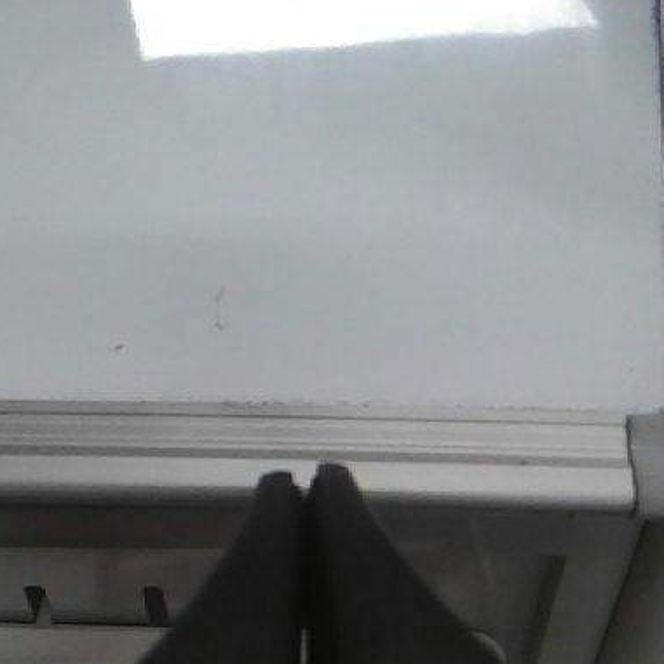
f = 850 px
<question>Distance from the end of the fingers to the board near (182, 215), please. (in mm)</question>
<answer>about 94 millimeters</answer>
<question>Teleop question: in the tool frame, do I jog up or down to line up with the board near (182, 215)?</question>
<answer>up</answer>
